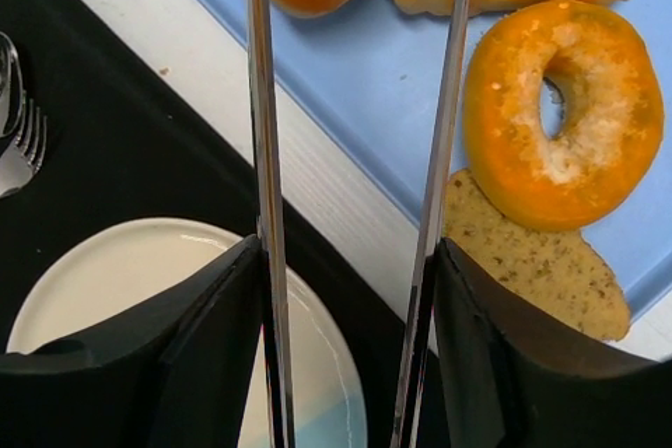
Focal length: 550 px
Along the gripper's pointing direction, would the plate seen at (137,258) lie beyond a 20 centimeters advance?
No
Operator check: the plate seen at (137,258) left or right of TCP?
Left
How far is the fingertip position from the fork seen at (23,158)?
24.9 centimeters
